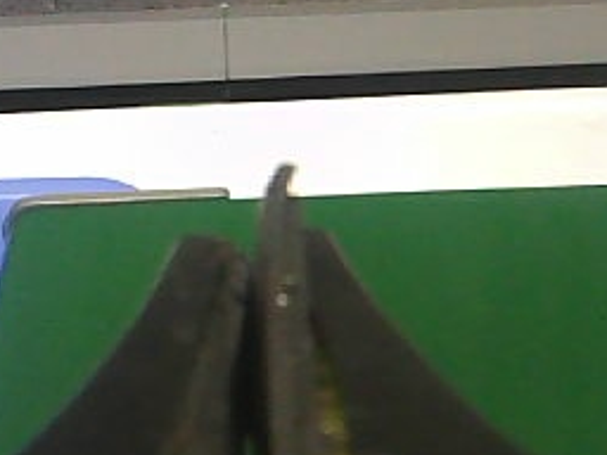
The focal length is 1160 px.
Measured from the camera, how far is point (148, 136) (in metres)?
0.574

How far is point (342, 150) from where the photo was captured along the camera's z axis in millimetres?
559

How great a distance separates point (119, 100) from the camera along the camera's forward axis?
0.598m

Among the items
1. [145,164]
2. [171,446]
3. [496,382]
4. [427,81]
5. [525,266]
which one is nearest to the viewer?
[171,446]

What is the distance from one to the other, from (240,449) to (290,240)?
2.2 centimetres

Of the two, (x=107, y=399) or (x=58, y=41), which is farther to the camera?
(x=58, y=41)

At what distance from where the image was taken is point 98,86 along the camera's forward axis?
0.593m

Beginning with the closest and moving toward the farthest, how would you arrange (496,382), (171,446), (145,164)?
(171,446) → (496,382) → (145,164)

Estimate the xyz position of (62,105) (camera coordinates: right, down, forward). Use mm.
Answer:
(-125, -63, 599)

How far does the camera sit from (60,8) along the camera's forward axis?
0.558m

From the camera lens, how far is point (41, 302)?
38.2 centimetres

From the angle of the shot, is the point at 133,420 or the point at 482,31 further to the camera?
the point at 482,31

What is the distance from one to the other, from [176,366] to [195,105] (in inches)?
20.19

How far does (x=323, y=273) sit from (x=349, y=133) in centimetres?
46.8

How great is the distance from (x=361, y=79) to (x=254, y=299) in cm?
49.3

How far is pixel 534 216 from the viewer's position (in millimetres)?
412

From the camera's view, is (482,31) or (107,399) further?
(482,31)

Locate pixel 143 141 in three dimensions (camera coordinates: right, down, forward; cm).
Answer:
(-7.9, -4.2, 57.0)

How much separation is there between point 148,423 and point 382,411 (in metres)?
0.016

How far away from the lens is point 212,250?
0.110 meters

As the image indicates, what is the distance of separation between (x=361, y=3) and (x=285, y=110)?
2.66 inches

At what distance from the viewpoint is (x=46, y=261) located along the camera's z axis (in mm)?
396

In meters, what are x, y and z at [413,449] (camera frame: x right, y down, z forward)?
(0.007, 0.014, 0.078)
